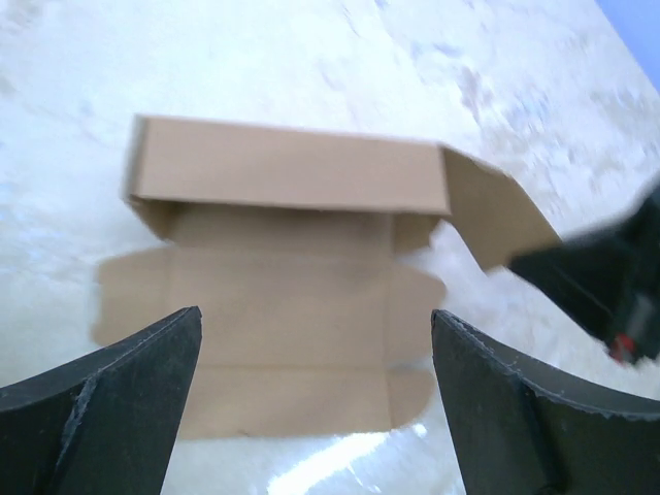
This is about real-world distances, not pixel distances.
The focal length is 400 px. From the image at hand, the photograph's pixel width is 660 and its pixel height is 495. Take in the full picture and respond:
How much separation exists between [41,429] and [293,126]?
34.7cm

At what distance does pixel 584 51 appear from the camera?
52.4cm

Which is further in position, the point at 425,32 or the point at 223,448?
the point at 425,32

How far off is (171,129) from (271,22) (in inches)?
10.19

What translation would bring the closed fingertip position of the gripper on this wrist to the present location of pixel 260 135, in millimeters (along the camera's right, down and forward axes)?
(-35, -89, 78)

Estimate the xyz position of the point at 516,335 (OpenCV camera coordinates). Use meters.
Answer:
(0.168, 0.079, 0.374)

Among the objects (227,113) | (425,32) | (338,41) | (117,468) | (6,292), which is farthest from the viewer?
(425,32)

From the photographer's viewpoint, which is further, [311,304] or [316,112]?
[316,112]

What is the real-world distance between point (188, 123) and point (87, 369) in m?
0.164

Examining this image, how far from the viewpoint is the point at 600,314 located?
236 mm

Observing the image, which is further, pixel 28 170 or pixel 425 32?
pixel 425 32

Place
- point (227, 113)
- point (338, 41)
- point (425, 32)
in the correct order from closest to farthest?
point (227, 113), point (338, 41), point (425, 32)

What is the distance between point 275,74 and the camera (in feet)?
1.287

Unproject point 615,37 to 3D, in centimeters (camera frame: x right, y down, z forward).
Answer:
(38.5, -29.4, 54.9)

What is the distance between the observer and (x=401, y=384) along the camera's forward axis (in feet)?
1.093

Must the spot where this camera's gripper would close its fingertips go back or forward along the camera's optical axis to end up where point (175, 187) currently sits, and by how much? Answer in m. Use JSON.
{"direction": "forward", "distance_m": 0.060}

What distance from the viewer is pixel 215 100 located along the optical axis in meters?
0.368

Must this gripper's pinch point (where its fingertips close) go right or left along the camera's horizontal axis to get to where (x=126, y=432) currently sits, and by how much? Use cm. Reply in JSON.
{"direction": "left", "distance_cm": 4.1}

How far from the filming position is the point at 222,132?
0.221 m

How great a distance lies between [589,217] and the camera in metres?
0.440

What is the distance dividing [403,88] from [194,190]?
298 millimetres

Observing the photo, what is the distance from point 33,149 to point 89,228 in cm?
8.0

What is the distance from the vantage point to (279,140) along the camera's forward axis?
22.8 centimetres

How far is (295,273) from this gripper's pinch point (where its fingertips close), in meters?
0.191

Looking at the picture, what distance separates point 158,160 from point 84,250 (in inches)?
5.63

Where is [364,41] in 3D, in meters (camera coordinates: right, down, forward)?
(0.030, -0.227, 0.433)

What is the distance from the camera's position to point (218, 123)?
222 millimetres
